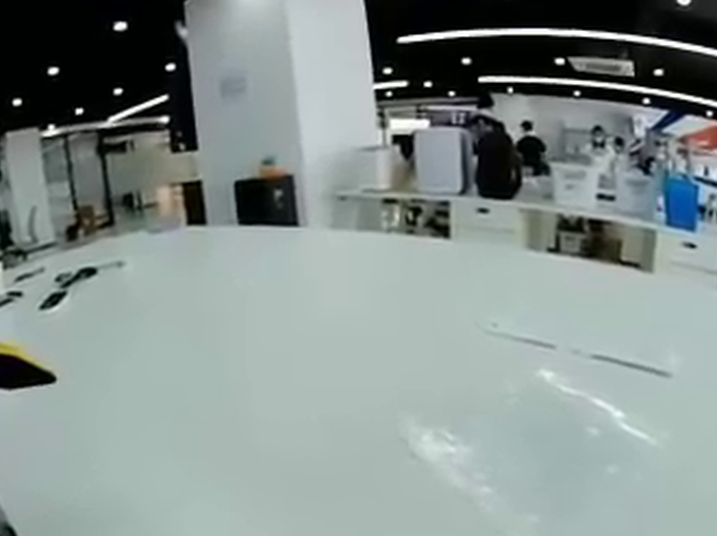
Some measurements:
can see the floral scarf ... No
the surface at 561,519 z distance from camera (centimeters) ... 27.6
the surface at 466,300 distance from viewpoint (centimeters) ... 75.6
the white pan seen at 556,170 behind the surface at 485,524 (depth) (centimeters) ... White pan not found
